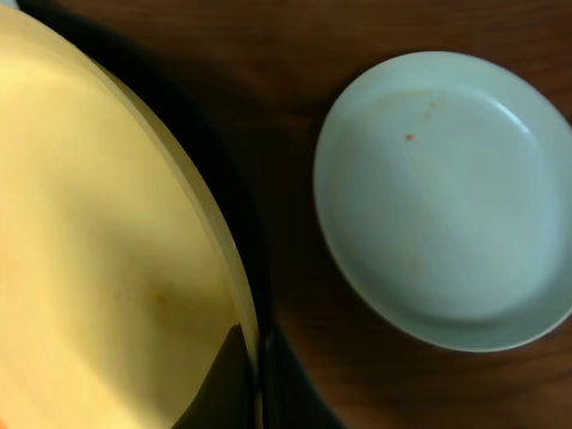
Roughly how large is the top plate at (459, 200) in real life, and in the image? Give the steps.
Real span ≈ 18.6 cm
Edges: (370, 69), (545, 332)
Apparent span = √((545 - 370)² + (332 - 69)²) = 316 px
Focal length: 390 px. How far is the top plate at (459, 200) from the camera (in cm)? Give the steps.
Depth = focal length · real span / apparent span = 390 · 18.6 / 316 = 23.0 cm
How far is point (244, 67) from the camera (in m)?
0.26
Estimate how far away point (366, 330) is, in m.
0.23
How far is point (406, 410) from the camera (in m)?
0.22
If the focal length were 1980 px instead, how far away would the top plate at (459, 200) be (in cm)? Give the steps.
Depth = focal length · real span / apparent span = 1980 · 18.6 / 316 = 116.5 cm
